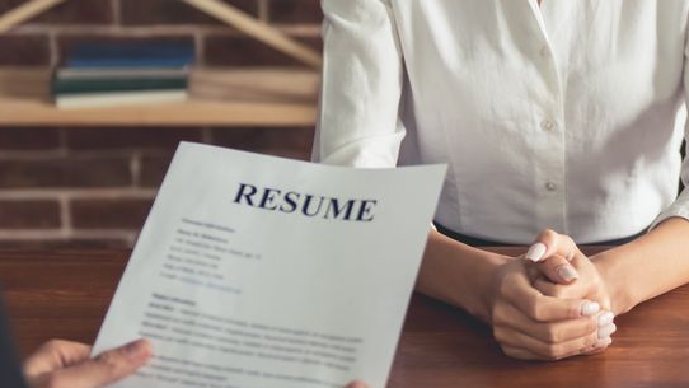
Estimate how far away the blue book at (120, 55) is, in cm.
266.5
